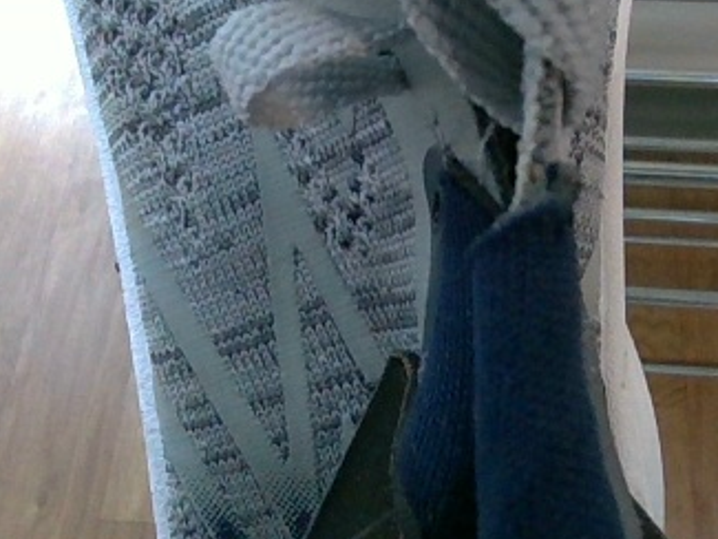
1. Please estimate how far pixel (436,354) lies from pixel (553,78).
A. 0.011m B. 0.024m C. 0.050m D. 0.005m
B
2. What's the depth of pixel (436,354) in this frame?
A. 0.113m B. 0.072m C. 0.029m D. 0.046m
B
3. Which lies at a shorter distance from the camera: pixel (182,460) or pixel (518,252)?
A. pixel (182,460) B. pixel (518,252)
B
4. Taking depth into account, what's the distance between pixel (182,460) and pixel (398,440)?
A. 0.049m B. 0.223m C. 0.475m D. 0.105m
A
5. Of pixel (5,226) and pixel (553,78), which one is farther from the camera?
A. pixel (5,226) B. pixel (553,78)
A
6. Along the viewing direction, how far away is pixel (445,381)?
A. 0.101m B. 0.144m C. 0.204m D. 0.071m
D
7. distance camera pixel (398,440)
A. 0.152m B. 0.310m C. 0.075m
C
